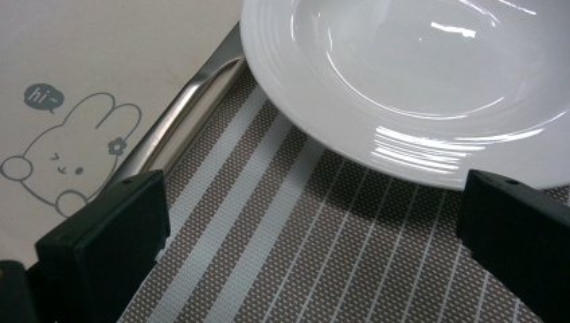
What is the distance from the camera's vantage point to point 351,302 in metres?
0.126

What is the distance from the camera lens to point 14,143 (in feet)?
0.565

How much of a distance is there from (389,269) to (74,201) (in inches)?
6.40

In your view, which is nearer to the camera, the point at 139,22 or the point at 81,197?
the point at 81,197

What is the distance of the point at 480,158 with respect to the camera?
12.1cm

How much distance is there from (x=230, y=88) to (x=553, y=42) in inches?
7.33

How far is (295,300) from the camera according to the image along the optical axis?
0.128 metres

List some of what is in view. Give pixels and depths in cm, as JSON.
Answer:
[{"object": "striped placemat", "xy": [323, 256], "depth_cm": 13.5}]

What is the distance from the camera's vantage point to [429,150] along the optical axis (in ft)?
0.402

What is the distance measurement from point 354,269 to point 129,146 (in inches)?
5.41

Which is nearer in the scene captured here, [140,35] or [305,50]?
[305,50]

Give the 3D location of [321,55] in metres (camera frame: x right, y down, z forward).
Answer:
(0.023, -0.063, 0.173)

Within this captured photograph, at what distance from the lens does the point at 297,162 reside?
0.157 metres

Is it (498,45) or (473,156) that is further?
(498,45)

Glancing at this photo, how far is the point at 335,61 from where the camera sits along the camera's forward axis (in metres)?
0.174

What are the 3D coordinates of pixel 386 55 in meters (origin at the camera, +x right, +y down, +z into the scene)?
(0.062, -0.064, 0.174)

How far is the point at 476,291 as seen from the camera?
12.6 centimetres

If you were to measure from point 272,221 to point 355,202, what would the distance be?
0.042 meters
